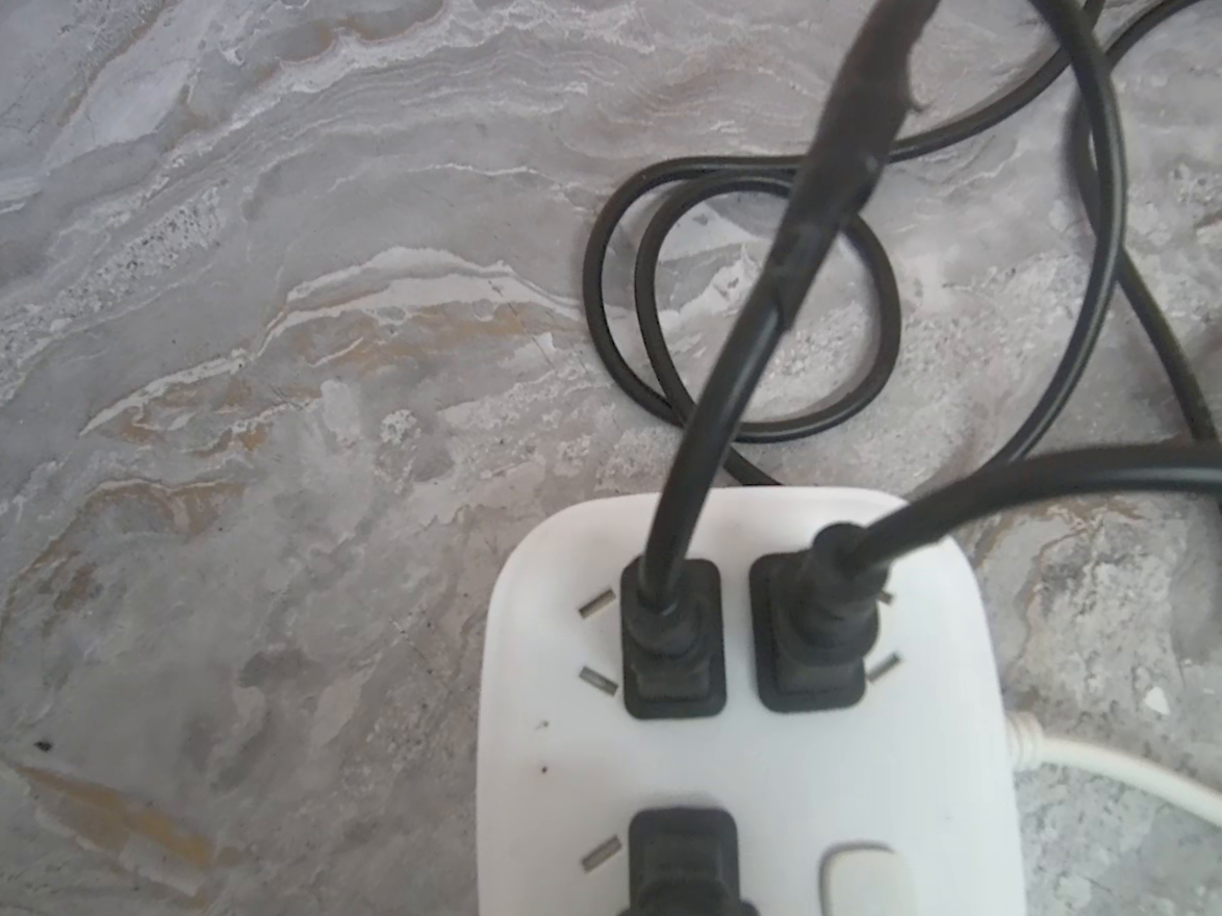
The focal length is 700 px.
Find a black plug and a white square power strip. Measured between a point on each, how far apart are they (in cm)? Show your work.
Black plug: at (673, 641), depth ≈ 10.3 cm
White square power strip: at (867, 797), depth ≈ 11.4 cm
Offset in the image plane ≈ 4.0 cm
Depth offset = 11.4 - 10.3 = 1.1 cm
Straight-line distance = √(offset in the image plane² + depth offset²) = √(4.0² + 1.1²) = 4.1 cm
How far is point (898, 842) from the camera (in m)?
0.113
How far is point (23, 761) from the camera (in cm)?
14.7
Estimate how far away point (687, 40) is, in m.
0.194
